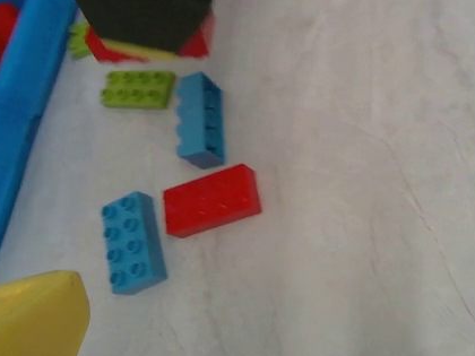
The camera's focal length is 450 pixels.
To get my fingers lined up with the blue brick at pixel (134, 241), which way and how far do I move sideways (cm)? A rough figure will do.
11 to the left
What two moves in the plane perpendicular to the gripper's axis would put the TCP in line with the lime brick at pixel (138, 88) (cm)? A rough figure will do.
14 to the left, 6 down
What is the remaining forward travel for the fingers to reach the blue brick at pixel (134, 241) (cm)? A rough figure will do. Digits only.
16
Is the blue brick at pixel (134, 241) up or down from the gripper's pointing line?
down
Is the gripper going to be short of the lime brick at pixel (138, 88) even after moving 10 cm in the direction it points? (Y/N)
Y
